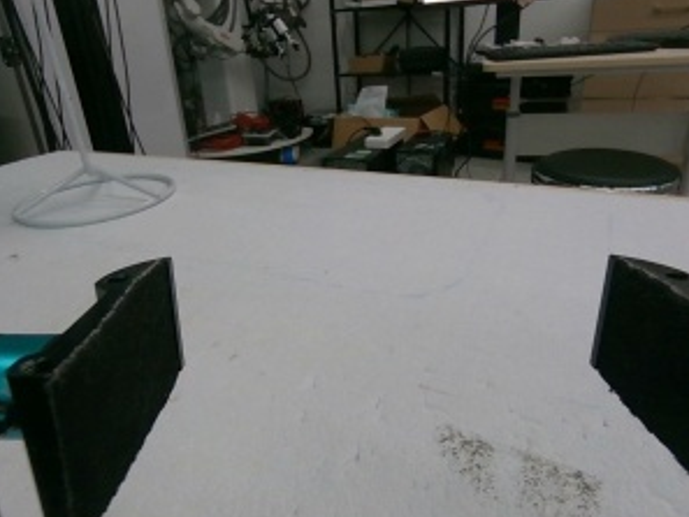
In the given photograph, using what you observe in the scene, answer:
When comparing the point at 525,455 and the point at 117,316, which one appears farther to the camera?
the point at 525,455

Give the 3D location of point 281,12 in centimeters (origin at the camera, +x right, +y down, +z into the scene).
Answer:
(-34.0, -133.3, 273.1)

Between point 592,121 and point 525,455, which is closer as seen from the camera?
point 525,455

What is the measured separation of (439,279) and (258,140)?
7.699 ft

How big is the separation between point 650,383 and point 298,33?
320.4 cm

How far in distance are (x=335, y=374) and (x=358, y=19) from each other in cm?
328.9

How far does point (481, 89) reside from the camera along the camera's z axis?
2.685 meters

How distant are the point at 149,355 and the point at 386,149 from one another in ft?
5.536

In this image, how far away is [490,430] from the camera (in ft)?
0.571

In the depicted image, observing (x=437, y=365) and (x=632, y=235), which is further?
(x=632, y=235)

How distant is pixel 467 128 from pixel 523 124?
108.8cm

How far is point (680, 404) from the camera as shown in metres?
0.081

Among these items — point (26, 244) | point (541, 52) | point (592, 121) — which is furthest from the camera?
point (592, 121)

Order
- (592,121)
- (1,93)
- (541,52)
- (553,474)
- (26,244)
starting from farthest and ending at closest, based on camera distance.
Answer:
(1,93) → (592,121) → (541,52) → (26,244) → (553,474)

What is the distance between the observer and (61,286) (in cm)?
29.7

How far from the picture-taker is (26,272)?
12.55 inches

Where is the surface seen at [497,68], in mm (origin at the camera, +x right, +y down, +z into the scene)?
(388, -483, 1291)

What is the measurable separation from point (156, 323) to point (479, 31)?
3240 mm

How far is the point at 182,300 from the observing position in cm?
27.2

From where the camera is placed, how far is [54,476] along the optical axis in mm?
60

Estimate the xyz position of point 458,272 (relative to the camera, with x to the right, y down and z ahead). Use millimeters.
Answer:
(63, 8, 282)

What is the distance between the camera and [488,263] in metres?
0.290

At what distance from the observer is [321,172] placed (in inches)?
19.02
